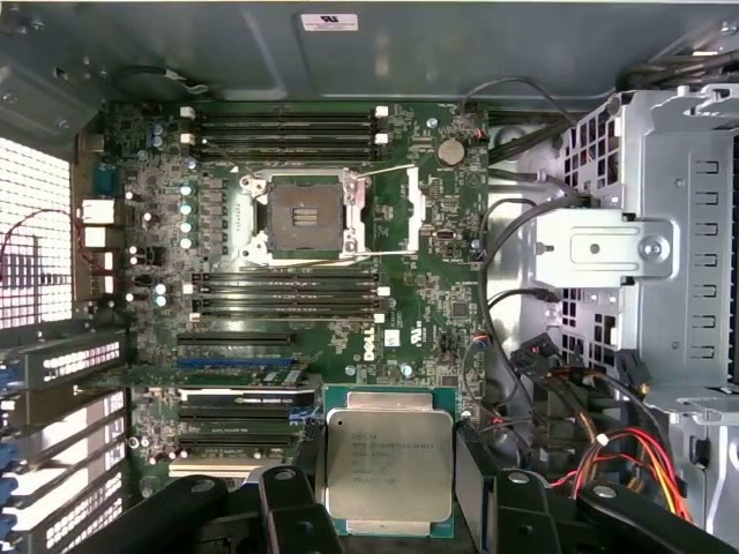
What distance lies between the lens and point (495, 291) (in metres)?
0.376

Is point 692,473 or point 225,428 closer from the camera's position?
point 692,473

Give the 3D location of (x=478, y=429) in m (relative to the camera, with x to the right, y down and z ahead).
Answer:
(0.089, 0.115, 0.364)

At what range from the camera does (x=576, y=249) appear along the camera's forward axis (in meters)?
0.280

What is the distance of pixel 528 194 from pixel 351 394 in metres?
0.283

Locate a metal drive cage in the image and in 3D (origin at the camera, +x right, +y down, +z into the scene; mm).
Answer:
(629, 248), at (162, -23, 280)

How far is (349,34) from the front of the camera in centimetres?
26.3

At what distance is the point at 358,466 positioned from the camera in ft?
0.504

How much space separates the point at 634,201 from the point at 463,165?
0.127m

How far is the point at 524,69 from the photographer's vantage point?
1.003 feet

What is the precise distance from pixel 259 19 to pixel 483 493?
0.255 metres

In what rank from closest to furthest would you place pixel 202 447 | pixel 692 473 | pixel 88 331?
pixel 692 473
pixel 88 331
pixel 202 447

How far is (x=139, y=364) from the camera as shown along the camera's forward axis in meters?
0.365

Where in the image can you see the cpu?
[387,459]

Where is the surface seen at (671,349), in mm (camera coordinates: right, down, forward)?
(189, 40, 282)

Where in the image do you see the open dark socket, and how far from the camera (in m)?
[306, 214], 0.359 m

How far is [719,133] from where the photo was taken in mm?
278

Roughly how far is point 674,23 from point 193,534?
324 mm

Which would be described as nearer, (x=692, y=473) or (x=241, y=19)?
(x=241, y=19)

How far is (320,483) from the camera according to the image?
0.136m
